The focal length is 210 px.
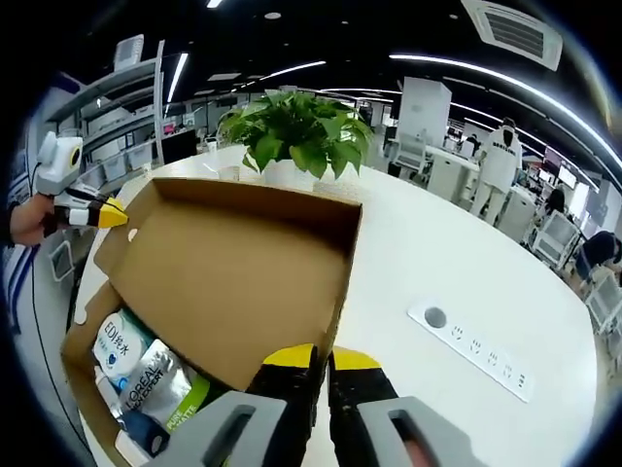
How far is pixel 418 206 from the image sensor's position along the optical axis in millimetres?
608

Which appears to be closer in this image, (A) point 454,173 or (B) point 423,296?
(B) point 423,296

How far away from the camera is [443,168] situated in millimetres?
2301

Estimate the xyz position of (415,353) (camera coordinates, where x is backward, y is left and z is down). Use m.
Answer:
(-0.228, -0.125, 0.136)

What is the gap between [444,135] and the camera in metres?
3.88

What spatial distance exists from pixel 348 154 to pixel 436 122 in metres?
5.29

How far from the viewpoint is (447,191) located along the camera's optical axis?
2.40 metres

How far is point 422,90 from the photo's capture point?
3.51 meters

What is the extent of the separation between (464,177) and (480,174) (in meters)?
0.60

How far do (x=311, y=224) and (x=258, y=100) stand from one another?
35.1 centimetres

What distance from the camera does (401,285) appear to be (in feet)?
1.07

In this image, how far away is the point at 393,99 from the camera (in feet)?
14.37

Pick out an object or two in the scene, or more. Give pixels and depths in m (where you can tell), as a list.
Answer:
- power strip [471,354]: 0.216 m
- pouch [118,339]

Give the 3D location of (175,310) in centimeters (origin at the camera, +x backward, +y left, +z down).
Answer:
(-14.2, 12.8, 5.3)

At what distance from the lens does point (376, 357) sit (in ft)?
0.74

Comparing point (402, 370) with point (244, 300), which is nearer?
point (244, 300)

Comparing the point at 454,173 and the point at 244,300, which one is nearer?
the point at 244,300

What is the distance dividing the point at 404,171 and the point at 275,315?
3.37 metres
